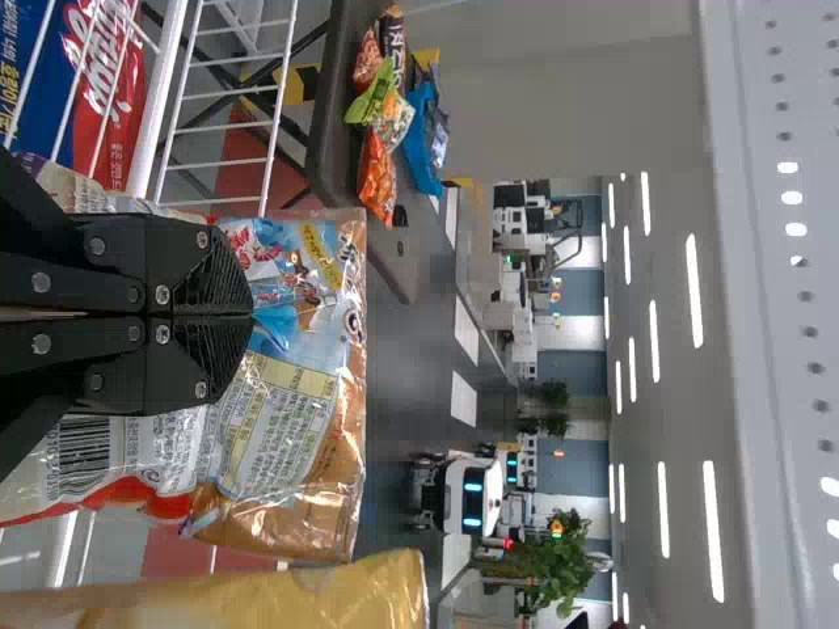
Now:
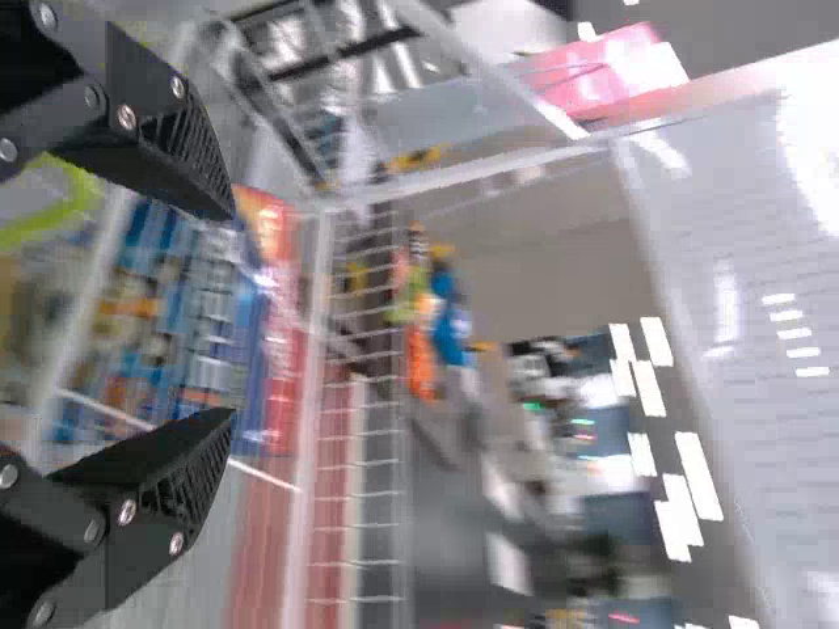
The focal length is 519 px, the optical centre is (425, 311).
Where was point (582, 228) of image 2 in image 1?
[596, 49]
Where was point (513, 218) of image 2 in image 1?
[517, 25]
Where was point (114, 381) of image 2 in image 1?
out of view
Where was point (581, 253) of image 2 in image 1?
[588, 82]
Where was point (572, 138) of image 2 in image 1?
out of view
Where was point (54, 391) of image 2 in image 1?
out of view
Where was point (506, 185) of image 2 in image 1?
out of view
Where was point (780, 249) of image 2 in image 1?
out of view
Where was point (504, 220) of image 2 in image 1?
[506, 27]
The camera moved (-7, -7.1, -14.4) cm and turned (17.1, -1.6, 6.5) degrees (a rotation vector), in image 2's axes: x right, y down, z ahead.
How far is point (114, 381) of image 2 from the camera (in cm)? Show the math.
In image 1: out of view, so can't triangulate
Estimated depth ~ 43.1 cm
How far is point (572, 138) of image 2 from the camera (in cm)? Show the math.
In image 1: out of view, so can't triangulate
Estimated depth ~ 55.0 cm
